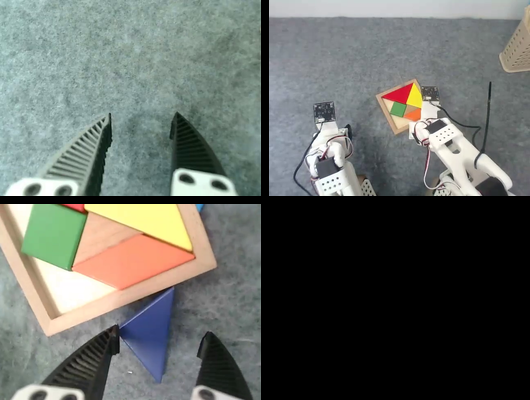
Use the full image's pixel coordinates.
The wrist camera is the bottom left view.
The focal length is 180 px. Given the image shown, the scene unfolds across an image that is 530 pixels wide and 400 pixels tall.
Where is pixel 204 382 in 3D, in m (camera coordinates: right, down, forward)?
(0.030, 0.035, 0.080)

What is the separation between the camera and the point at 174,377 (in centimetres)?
13.0

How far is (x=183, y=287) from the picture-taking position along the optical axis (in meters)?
0.118

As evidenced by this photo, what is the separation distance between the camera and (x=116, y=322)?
128 mm

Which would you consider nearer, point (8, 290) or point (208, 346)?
point (208, 346)

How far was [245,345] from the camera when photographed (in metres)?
0.118

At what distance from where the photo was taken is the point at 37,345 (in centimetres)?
14.2

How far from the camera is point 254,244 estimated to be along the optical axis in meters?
0.107

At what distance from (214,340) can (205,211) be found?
75mm

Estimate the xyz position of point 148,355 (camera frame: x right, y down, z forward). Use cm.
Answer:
(0.9, 3.4, 11.8)

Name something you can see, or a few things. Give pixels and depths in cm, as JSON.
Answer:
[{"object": "tray", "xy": [82, 311], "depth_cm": 12.2}]

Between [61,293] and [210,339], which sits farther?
[61,293]

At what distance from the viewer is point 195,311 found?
119mm

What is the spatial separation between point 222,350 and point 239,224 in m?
0.072

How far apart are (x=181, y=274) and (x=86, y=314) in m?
0.066

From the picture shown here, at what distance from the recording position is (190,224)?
0.336 feet

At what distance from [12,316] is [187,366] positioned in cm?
13.4

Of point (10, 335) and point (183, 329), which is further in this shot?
point (10, 335)
